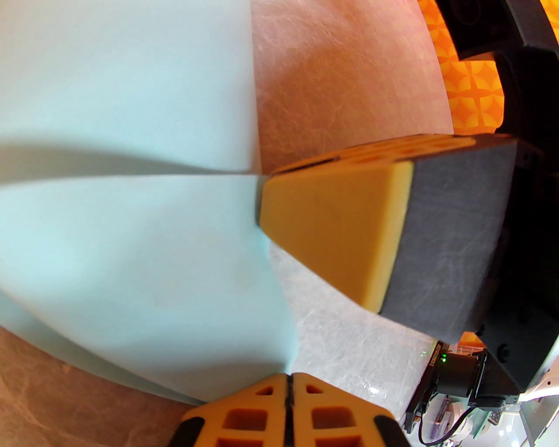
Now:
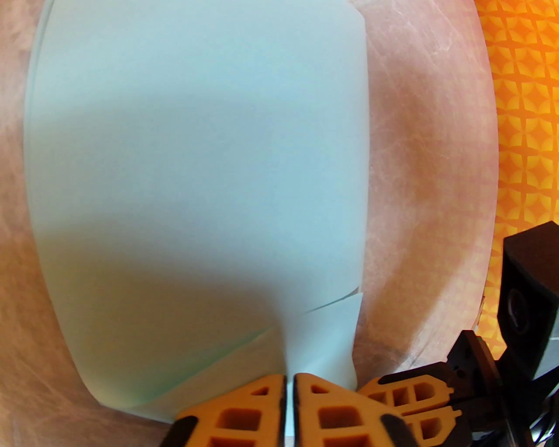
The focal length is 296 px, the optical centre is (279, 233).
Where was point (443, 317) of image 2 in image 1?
hidden
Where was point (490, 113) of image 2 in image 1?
[428, 53]
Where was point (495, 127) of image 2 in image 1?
[438, 70]
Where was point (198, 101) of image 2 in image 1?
out of view
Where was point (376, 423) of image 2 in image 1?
on the gripper
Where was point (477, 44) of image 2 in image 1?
out of view
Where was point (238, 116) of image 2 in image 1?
out of view
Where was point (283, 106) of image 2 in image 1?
out of view
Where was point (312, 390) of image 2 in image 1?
on the gripper
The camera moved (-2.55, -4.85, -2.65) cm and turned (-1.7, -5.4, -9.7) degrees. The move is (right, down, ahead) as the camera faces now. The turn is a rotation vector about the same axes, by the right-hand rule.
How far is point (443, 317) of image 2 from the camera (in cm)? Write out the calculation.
In image 1: hidden, so can't triangulate
Depth by eye ≈ 24.0 cm
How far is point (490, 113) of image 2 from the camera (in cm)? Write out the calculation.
In image 1: (428, 53)
Lens distortion: too large to triangulate
Depth by eye ≈ 30.8 cm
